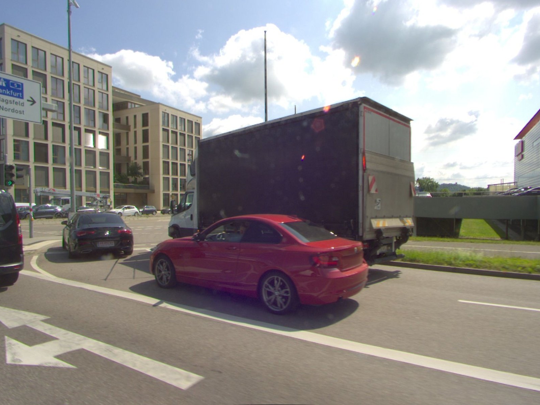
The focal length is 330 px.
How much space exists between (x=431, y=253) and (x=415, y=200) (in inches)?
70.8

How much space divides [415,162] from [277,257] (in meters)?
5.33

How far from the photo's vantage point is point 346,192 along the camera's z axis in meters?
7.13

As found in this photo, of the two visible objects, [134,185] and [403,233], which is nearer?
[403,233]

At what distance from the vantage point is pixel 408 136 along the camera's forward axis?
27.2ft

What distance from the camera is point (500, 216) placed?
19.2 m

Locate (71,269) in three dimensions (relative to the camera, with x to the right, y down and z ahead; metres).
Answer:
(-4.88, 1.59, 8.16)

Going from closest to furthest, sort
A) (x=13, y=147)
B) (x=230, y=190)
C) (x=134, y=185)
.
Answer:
(x=230, y=190) < (x=13, y=147) < (x=134, y=185)

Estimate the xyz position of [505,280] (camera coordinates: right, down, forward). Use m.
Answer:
(5.18, 1.66, 7.22)

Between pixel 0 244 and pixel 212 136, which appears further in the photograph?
pixel 212 136

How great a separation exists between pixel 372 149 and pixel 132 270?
625 centimetres

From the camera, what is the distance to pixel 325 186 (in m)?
7.52

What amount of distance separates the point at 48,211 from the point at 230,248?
34.5 metres

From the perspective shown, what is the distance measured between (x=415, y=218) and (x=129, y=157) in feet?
260

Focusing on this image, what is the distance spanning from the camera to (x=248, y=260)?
519 cm

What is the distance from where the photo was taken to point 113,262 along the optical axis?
9.28 meters

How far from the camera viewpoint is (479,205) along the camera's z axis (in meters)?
19.7

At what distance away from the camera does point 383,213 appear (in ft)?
23.5

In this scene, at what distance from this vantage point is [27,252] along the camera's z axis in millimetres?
6247

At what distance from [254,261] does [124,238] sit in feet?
21.2

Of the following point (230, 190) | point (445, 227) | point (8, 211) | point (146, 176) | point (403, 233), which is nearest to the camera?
point (8, 211)

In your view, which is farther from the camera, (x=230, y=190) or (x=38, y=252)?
(x=38, y=252)

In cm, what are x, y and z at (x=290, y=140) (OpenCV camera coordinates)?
(51, -147, 826)
